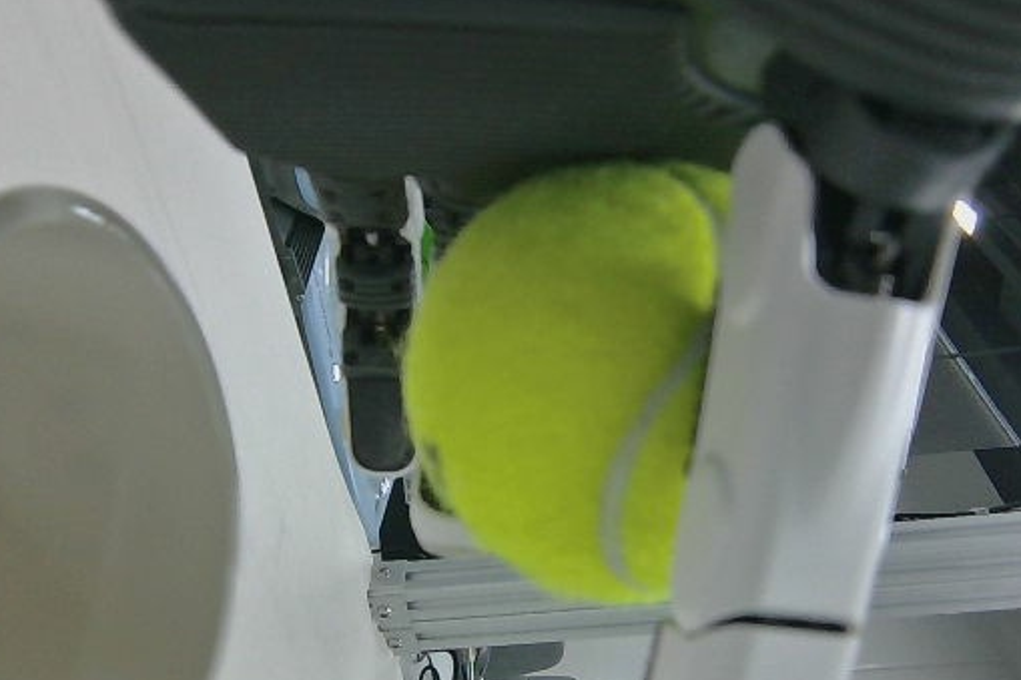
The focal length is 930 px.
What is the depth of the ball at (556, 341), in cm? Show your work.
Physical span: about 4.7 cm
Edge pixels: (521, 572), (583, 167)
Span in pixels = sqrt((583 - 521)^2 + (572 - 167)^2) = 410 px
Depth = focal length * physical span / span in pixels = 930 * 4.7 / 410 = 10.7 cm
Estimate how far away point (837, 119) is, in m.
0.070
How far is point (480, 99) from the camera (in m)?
0.087
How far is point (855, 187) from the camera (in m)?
0.072
